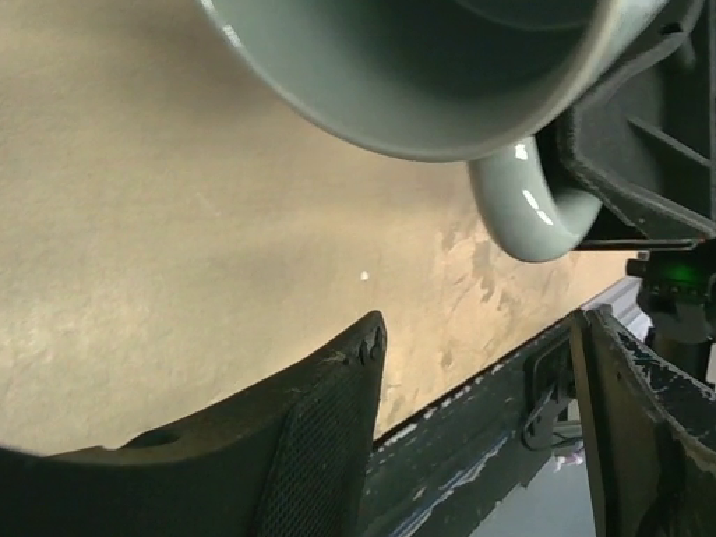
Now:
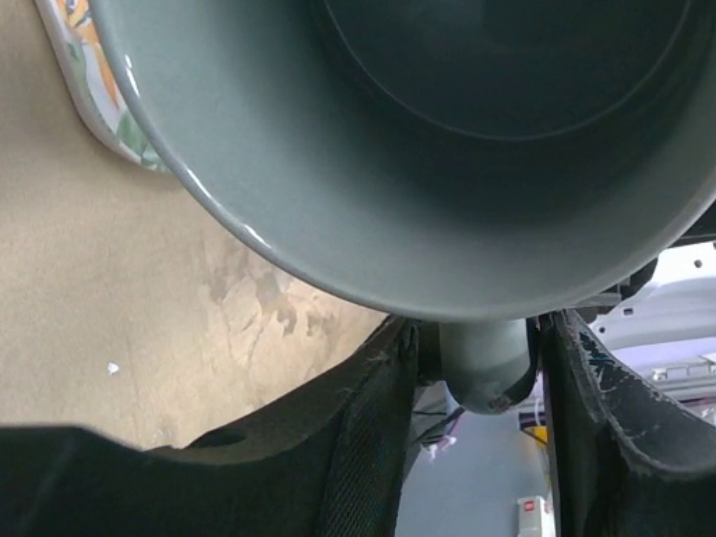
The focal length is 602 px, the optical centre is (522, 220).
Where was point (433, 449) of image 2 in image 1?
[560, 461]
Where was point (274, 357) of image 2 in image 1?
[468, 318]
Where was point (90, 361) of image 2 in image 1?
[352, 263]
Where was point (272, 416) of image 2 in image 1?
on the gripper
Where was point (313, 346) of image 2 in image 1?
[497, 321]
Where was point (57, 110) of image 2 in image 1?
hidden
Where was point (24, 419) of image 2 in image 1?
[301, 292]
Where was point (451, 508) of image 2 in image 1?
[557, 525]
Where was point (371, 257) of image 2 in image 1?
moved
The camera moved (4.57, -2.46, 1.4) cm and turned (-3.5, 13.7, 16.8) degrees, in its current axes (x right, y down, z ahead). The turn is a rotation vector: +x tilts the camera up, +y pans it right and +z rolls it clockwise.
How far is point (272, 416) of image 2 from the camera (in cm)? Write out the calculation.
Match in image 1: it moves with the camera, so can't triangulate
Estimated depth ≈ 8.5 cm
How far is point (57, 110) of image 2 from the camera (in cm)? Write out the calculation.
Match in image 1: hidden, so can't triangulate
Estimated depth ≈ 27.3 cm
